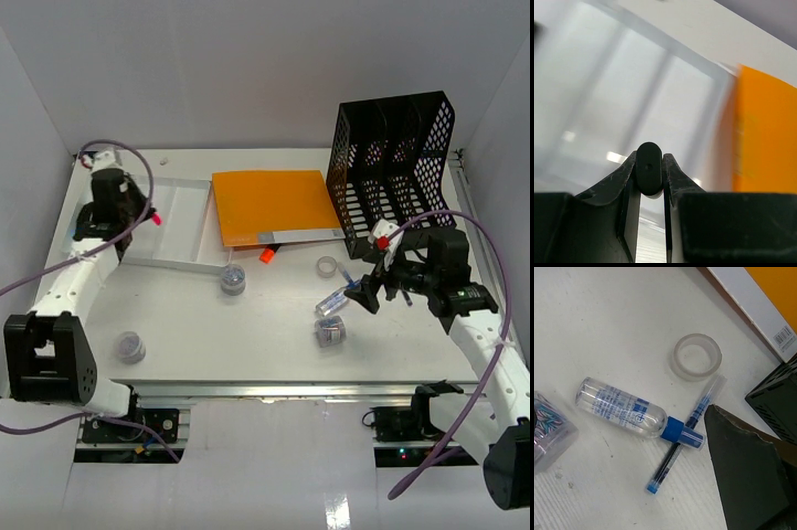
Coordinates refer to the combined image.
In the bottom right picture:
The tape roll at (696, 355) sits on which side of the fingers, left or right? -> right
The blue pen at (667, 465) sits on which side of the fingers, left or right? -> right
The blue cap at (683, 433) sits on which side of the fingers, left or right? -> right
